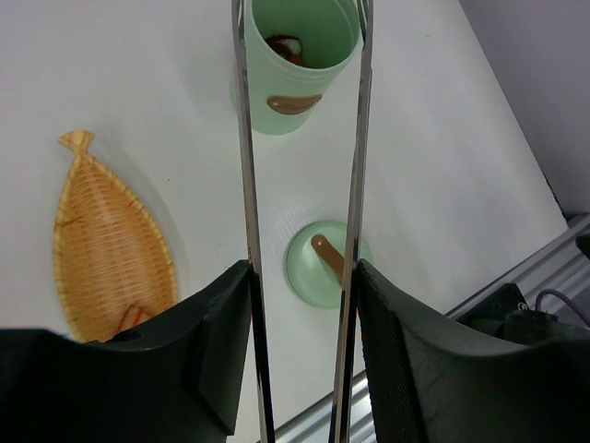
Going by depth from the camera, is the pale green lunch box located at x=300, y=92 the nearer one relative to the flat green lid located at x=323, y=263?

yes

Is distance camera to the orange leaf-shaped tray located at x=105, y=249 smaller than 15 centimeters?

no

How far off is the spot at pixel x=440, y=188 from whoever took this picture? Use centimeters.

51.2 centimeters

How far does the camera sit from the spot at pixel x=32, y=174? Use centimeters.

37.5 centimeters

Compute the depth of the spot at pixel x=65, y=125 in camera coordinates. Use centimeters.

38.9 centimeters

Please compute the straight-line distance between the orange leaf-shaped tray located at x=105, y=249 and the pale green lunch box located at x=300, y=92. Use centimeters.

25.9 centimeters

